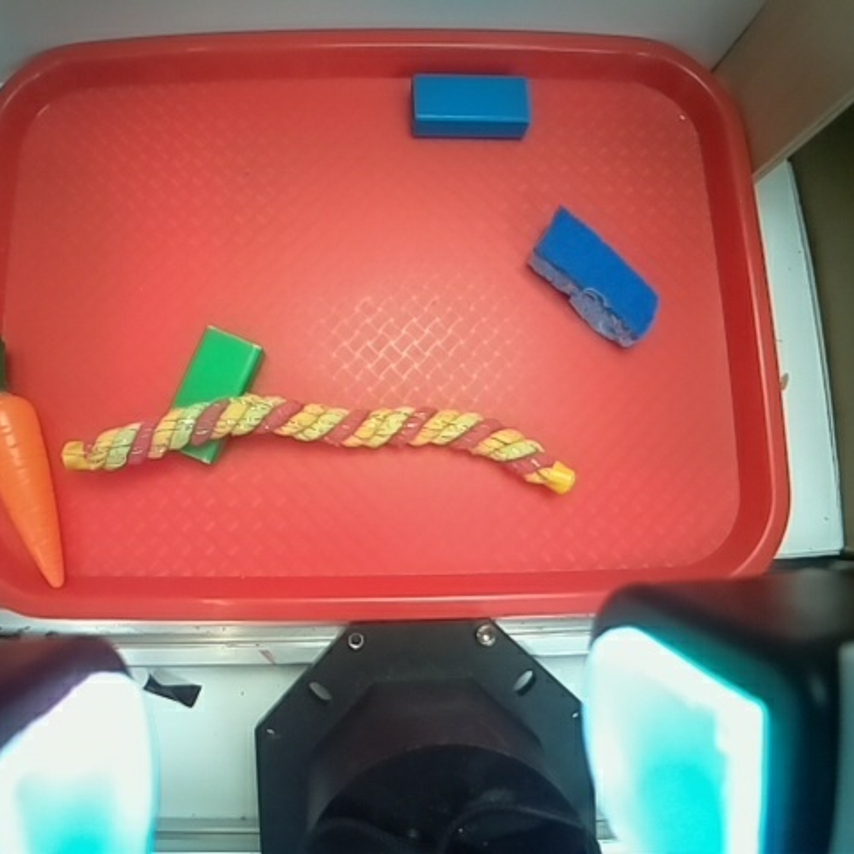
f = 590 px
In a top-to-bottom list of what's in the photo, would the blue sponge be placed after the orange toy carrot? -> No.
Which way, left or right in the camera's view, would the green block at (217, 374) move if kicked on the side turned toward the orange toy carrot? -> Right.
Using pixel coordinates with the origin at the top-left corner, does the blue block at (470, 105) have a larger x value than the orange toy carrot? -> Yes.
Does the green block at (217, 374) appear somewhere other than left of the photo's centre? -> No.
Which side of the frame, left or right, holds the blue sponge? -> Right.
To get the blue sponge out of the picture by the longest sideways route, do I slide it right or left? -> Left.
